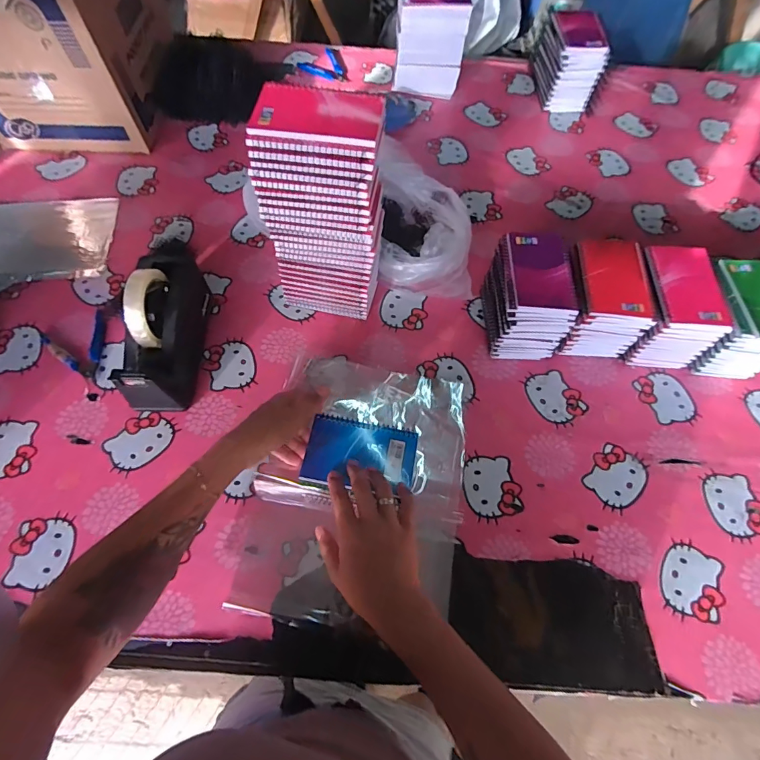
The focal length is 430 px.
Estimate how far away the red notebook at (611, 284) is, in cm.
58.2
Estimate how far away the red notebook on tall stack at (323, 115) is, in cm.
43.8
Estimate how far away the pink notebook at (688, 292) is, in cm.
57.6
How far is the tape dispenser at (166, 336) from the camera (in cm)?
58.7
